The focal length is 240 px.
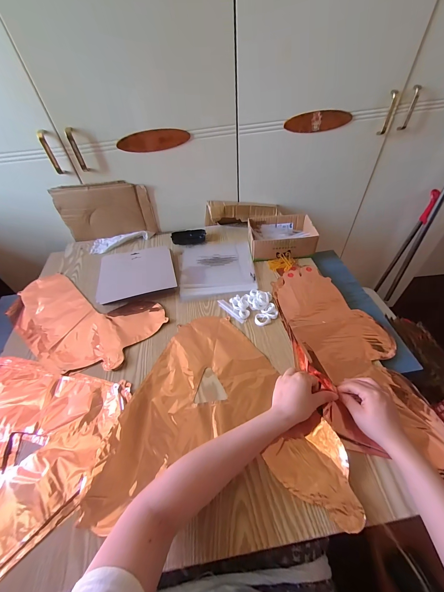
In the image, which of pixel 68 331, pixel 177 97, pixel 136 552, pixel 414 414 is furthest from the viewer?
pixel 177 97

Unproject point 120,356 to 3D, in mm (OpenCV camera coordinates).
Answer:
(-219, 132, 523)

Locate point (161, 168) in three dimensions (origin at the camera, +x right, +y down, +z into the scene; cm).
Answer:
(-21.2, -44.4, 84.3)

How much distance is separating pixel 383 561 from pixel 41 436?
0.79m

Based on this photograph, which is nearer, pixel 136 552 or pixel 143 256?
pixel 136 552

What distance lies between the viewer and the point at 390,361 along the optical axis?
509 mm

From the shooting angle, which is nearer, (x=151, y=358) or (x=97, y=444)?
(x=97, y=444)

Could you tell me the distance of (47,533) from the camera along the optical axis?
0.35 meters

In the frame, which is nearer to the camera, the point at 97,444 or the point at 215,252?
the point at 97,444

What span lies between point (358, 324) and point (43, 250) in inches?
59.02

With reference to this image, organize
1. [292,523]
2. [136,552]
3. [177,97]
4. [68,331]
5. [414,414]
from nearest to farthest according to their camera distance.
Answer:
[136,552] < [292,523] < [414,414] < [68,331] < [177,97]

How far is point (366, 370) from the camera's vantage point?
46.7 cm

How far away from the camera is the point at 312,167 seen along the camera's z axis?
31.04 inches

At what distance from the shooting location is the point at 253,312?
58.2cm

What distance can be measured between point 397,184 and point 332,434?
0.91m

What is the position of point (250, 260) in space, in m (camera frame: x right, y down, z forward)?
(0.084, -0.105, 0.712)

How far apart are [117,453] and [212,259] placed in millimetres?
515

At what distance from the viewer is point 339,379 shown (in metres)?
0.47

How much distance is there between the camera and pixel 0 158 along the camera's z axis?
1.15m

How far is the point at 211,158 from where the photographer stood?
0.90m

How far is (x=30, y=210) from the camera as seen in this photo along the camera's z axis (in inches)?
49.35

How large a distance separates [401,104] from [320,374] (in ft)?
2.65

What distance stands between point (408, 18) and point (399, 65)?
83mm
